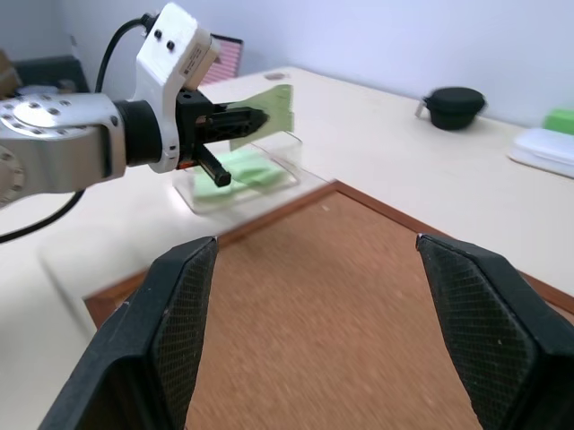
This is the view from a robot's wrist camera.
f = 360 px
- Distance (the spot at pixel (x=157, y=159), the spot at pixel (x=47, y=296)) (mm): 148
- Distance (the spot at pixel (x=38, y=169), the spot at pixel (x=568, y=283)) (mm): 388
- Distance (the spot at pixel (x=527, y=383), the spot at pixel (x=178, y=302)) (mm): 62
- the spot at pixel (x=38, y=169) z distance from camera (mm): 205
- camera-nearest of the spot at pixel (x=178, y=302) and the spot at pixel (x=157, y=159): spot at pixel (x=178, y=302)
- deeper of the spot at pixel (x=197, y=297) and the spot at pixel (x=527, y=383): spot at pixel (x=197, y=297)
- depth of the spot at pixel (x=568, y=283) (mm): 278
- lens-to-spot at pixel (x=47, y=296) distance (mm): 282
